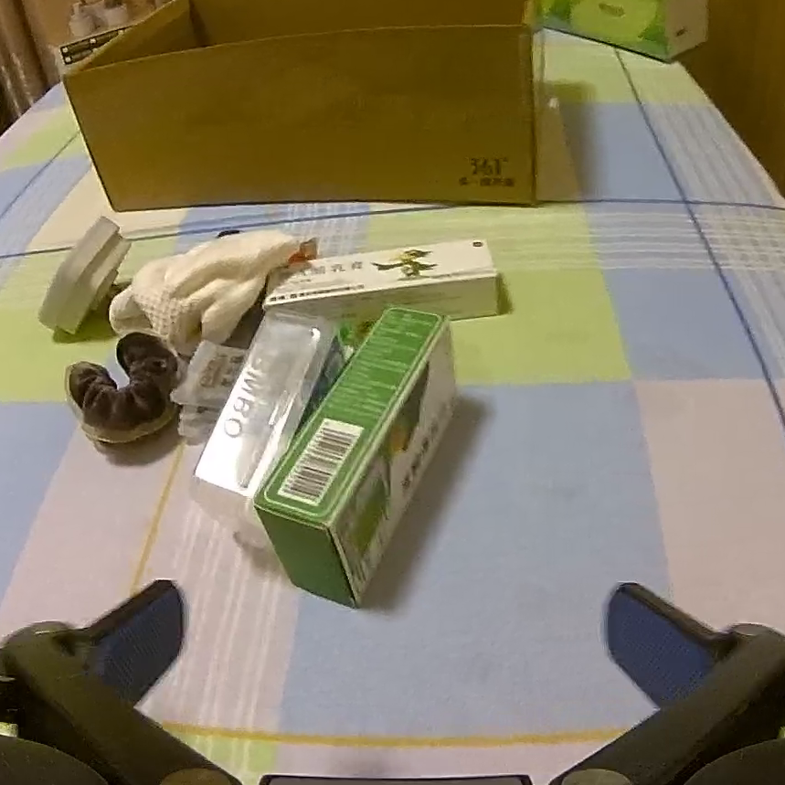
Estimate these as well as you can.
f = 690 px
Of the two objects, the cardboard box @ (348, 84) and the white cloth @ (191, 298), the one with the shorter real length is the white cloth.
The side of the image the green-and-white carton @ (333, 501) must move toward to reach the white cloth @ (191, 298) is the left.
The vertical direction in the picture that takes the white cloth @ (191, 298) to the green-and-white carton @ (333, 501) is down.
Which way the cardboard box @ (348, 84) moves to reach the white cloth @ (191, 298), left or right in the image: left.
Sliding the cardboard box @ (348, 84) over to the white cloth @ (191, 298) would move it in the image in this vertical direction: down.
